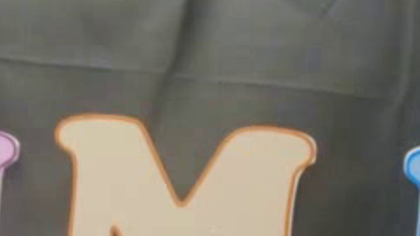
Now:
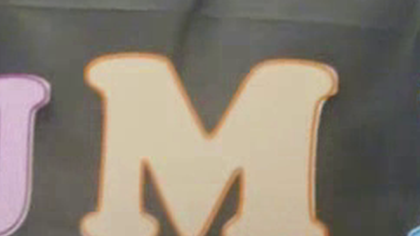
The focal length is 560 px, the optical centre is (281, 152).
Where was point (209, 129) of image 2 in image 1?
[181, 196]
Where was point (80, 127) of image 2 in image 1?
[50, 187]
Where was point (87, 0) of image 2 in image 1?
[63, 56]
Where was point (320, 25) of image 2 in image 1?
[300, 90]
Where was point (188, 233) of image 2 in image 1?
out of view
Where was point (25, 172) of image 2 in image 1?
out of view
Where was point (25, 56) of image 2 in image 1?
out of view
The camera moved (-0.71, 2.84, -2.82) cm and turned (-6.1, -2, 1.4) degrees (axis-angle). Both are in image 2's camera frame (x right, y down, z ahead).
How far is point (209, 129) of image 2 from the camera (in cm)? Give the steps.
In image 1: (181, 196)
Lens distortion: too large to triangulate
Estimated depth ≈ 84.3 cm
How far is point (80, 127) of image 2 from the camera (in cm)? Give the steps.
In image 1: (50, 187)
Lens distortion: too large to triangulate
Estimated depth ≈ 83.7 cm
